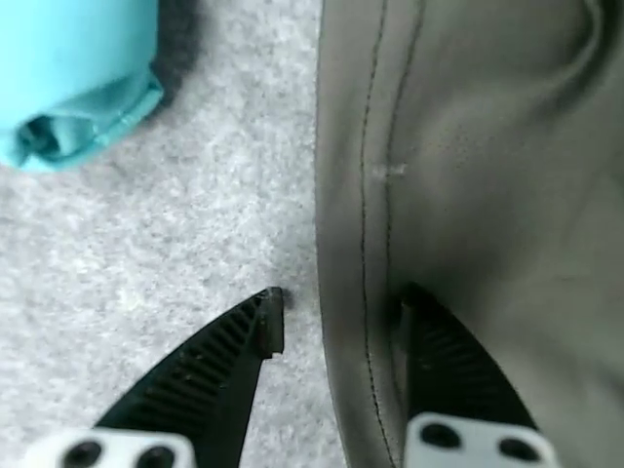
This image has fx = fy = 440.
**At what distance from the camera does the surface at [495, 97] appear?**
11 cm.

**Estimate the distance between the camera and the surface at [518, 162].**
12 cm.

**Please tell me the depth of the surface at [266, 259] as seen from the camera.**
13 cm.

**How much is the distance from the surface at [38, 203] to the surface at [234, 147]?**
6 cm.

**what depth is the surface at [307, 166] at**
12 cm.

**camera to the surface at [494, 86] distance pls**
11 cm.

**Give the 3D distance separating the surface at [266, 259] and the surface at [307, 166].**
3 cm.

